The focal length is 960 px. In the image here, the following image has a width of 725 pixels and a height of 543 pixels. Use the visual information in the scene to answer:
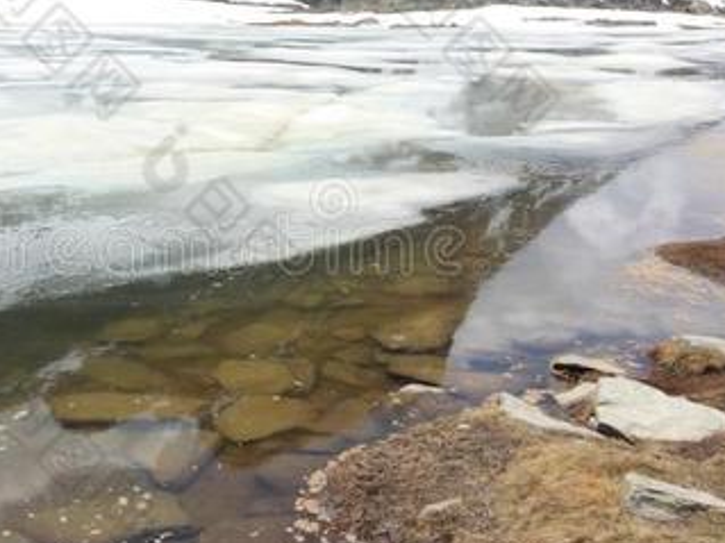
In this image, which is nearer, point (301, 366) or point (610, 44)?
point (301, 366)

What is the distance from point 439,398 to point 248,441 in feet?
4.31

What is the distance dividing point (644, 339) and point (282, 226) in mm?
3691

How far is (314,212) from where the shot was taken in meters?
10.0

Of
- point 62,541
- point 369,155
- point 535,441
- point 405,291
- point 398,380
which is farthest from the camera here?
point 369,155

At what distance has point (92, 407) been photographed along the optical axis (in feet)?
17.8

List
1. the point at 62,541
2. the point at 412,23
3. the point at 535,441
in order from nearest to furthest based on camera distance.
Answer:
the point at 62,541, the point at 535,441, the point at 412,23

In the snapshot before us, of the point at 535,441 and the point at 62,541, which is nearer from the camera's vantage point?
the point at 62,541

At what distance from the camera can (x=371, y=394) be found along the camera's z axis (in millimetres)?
6038

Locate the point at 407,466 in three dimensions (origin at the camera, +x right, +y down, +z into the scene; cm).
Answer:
(22, 98, 496)

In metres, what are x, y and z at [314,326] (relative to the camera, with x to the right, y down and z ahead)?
(-0.35, 0.39, 7.04)

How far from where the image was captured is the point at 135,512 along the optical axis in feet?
14.6

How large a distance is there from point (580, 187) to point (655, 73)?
1982cm

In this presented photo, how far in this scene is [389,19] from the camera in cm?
7109

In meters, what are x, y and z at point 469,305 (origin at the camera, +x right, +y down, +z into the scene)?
(0.82, 0.26, 7.74)

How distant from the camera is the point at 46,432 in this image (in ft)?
16.6

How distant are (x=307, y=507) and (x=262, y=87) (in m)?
17.1

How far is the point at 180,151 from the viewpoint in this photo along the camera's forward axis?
1264 cm

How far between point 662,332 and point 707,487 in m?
2.79

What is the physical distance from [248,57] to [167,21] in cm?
3212

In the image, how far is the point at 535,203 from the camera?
11.3 meters

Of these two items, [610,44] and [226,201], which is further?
[610,44]

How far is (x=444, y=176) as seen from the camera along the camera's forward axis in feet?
40.5
